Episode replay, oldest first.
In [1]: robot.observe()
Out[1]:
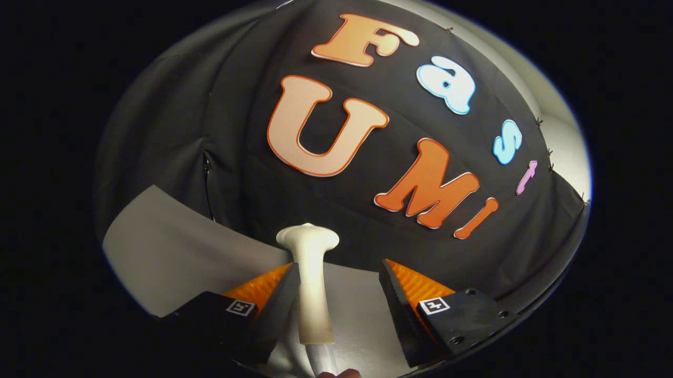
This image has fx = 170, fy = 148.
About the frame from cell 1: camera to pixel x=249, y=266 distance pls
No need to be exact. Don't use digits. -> Twenty centimetres
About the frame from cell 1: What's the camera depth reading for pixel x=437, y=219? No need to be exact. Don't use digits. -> Sixty-four centimetres
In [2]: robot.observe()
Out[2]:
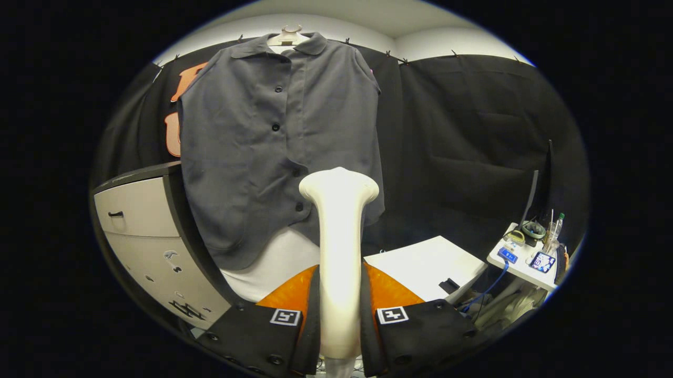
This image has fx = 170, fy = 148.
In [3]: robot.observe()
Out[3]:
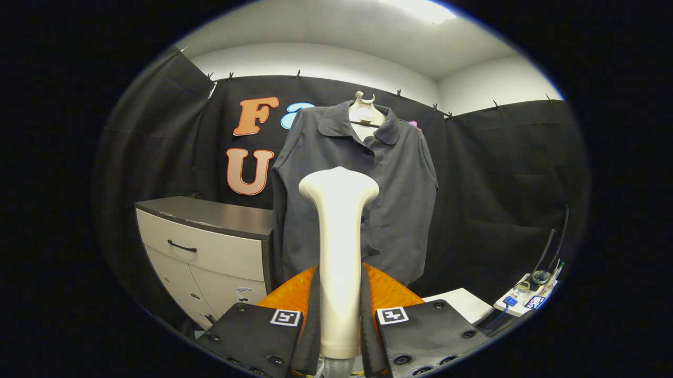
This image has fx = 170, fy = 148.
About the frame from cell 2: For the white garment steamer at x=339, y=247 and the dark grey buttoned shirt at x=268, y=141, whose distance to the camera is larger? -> The dark grey buttoned shirt
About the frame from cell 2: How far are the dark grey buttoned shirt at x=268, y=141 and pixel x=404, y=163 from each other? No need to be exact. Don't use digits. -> One hundred nineteen centimetres
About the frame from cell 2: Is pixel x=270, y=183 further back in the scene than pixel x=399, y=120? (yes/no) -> No
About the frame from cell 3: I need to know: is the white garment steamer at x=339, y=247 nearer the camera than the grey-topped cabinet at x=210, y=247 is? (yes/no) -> Yes
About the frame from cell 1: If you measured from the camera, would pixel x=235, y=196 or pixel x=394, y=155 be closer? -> Pixel x=394, y=155
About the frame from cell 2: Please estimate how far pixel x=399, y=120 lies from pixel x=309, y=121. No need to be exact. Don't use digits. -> One hundred thirteen centimetres
